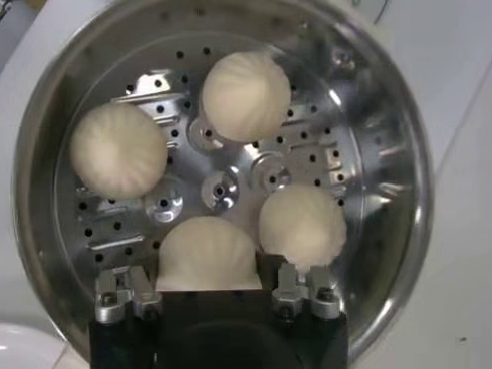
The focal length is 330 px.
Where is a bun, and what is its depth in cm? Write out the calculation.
Location: (208, 254)
Edge pixels: (159, 254), (255, 252)
Size in pixels = sqrt((255 - 159)**2 + (254 - 252)**2) = 96 px
Actual size ~ 6.8 cm
Distance = focal length * actual size / size in pixels = 330 * 6.8 / 96 = 23.4 cm
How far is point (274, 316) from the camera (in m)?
0.145
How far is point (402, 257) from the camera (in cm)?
23.8
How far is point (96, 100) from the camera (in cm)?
28.2
